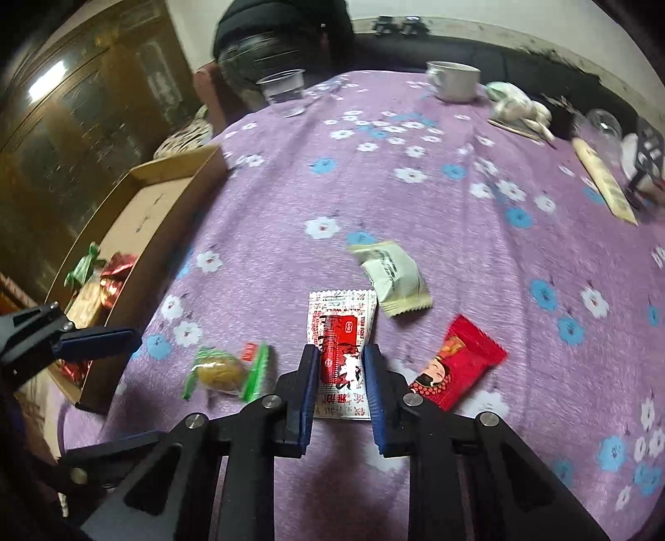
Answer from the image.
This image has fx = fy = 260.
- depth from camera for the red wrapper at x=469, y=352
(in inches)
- 4.0 inches.
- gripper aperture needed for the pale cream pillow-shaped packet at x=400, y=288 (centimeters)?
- 2.7 centimeters.
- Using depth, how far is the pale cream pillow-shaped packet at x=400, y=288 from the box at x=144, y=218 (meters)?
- 0.309 meters.
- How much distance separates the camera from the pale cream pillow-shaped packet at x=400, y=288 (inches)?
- 5.1 inches.
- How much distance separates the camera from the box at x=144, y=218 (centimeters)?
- 24.4 centimeters.
